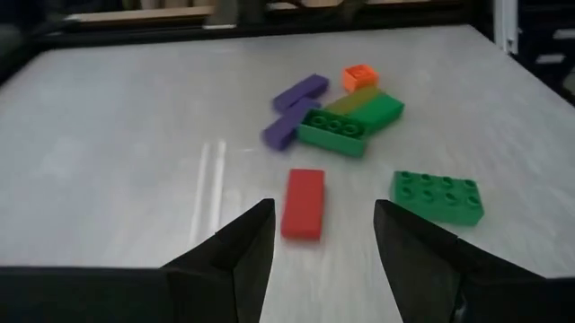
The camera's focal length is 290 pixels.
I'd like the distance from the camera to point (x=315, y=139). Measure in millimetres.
289 millimetres
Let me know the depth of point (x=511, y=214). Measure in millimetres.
232 millimetres
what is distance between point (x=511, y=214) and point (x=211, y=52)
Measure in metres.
0.431 metres
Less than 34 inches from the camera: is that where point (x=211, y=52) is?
yep
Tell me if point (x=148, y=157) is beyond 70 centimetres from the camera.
nope
